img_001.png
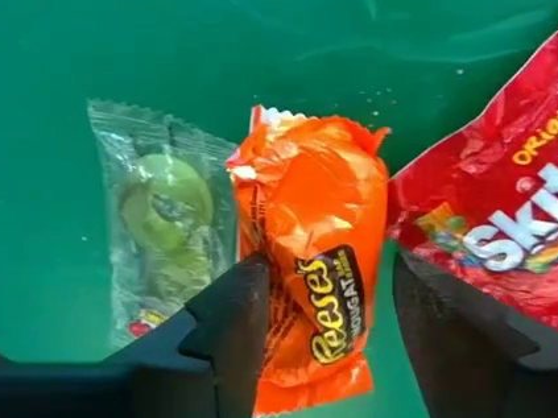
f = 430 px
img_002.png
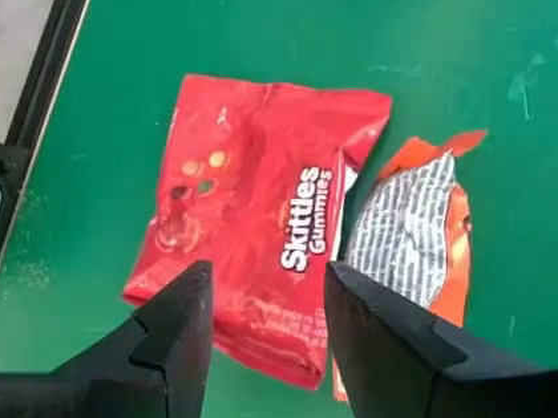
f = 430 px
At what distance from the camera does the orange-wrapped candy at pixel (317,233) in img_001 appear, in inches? Somewhere near 4 inches.
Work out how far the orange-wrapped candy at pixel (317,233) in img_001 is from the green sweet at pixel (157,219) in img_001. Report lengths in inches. Roughly 2 inches in a straight line.
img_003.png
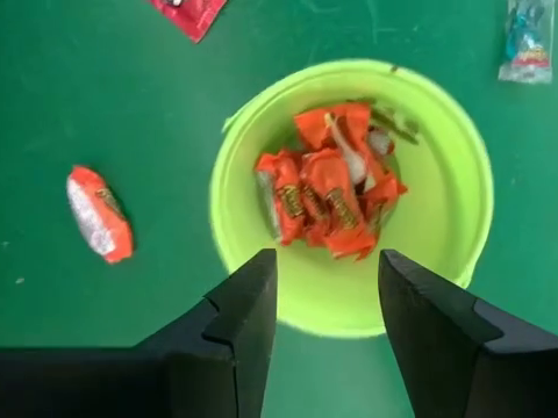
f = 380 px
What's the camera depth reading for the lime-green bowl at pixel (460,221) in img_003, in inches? I'd say 8 inches.
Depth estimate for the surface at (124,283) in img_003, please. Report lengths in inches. 13 inches, roughly.
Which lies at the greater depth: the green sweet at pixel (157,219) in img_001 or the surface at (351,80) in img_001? The green sweet at pixel (157,219) in img_001 lies farther out.
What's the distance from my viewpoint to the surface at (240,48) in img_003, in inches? Depth: 12 inches.
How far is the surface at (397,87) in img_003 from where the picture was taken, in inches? It's 8 inches away.
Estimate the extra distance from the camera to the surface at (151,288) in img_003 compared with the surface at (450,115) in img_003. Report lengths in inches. 6 inches, approximately.
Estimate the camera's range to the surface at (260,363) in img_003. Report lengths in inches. 3 inches or so.
